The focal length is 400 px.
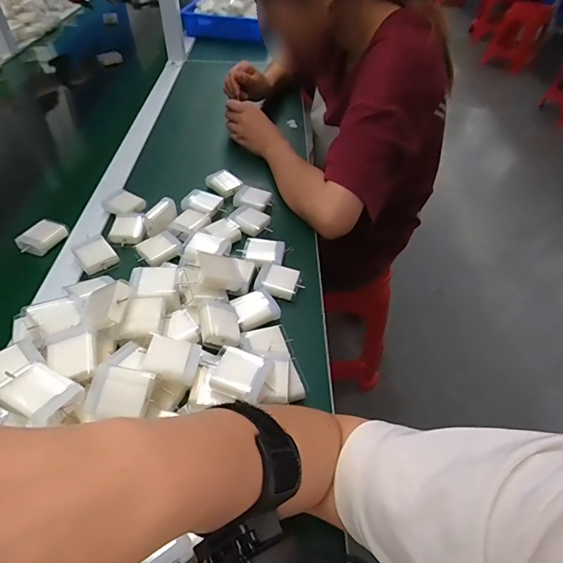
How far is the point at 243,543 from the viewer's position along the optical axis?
0.643ft

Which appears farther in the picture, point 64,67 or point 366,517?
point 64,67

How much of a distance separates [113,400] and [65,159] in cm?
137.0

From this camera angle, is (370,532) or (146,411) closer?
(370,532)

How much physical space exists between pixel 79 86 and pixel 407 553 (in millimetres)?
1594

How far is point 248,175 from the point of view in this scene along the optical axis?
690 mm

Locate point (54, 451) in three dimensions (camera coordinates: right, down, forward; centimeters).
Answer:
(-6.9, 5.2, 12.1)

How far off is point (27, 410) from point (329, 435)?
0.731 ft

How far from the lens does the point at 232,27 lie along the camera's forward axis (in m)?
1.09

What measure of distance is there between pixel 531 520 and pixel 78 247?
0.51 metres

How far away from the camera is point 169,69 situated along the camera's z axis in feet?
3.27

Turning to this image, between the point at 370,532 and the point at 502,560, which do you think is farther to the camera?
the point at 370,532

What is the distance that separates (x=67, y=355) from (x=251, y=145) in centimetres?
47.1

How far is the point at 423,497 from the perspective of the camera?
0.22 meters

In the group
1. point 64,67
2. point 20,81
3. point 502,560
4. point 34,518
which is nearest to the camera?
point 34,518

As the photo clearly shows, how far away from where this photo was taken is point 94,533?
113mm

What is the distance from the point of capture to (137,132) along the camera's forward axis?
75.6cm

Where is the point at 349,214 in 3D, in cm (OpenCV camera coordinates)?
(9.2, -9.0, 54.0)

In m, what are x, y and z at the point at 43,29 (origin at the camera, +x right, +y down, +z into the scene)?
(-0.688, -0.728, 1.158)

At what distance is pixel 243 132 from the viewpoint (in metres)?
0.69

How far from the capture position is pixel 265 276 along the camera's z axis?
0.49 m

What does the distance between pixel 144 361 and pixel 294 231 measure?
29.1 cm

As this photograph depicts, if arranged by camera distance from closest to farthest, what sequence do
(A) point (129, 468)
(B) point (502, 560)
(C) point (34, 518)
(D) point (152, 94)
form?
(C) point (34, 518) → (A) point (129, 468) → (B) point (502, 560) → (D) point (152, 94)
